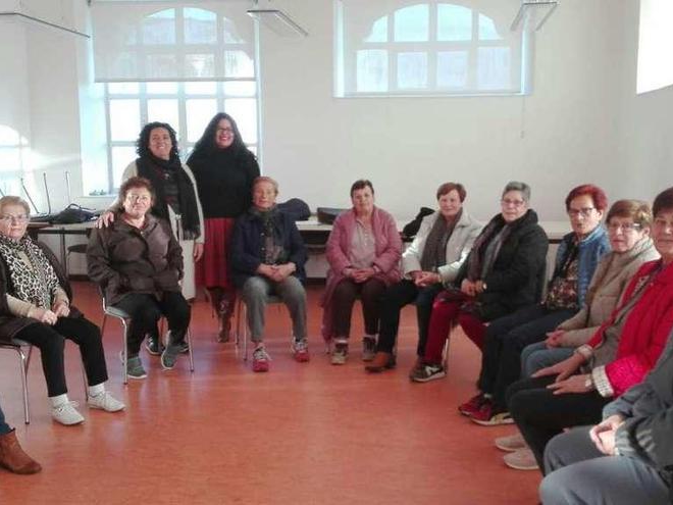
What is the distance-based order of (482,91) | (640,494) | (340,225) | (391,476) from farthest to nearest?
(482,91) → (340,225) → (391,476) → (640,494)

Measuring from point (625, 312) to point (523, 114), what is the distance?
4845mm

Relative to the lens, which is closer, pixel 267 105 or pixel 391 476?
pixel 391 476

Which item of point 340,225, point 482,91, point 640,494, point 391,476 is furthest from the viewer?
point 482,91

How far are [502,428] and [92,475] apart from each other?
71.5 inches

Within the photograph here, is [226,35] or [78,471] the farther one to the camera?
[226,35]

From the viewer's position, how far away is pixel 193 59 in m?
7.86

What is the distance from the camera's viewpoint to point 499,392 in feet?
12.1

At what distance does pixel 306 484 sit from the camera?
3112 millimetres

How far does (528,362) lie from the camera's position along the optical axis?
3289mm

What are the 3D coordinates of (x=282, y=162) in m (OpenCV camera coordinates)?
(-0.52, -0.87, 7.64)

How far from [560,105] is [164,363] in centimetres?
446

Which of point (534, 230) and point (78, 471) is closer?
point (78, 471)

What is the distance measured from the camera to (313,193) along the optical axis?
765cm

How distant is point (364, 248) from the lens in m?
4.98

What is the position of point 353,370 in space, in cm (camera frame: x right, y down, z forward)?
(10, 70, 468)

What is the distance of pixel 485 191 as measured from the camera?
7438 millimetres

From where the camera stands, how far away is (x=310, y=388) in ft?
14.3

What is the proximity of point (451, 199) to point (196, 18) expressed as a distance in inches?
166

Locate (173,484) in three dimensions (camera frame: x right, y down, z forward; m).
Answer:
(-0.64, 0.91, 3.13)

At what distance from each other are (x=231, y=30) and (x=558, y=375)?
5.83 meters

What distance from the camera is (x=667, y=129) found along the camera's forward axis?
18.8ft

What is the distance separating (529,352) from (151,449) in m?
1.71
